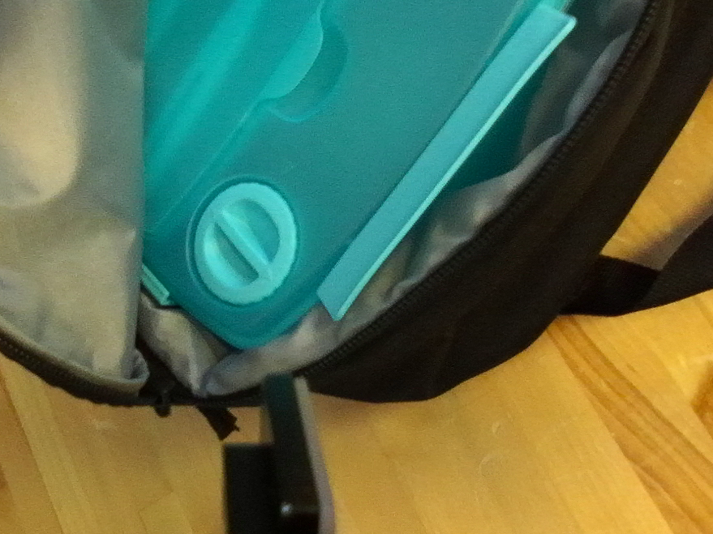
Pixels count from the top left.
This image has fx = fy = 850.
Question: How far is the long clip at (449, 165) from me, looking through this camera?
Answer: 26.1 cm or so.

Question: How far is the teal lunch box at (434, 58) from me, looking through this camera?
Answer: 27.2 cm or so.

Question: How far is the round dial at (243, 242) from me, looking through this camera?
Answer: 29.1 cm or so.

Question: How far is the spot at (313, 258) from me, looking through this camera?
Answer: 28.1 cm or so.

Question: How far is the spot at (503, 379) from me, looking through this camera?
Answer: 35.3 cm or so.

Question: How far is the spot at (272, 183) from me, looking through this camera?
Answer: 29.0 cm or so.

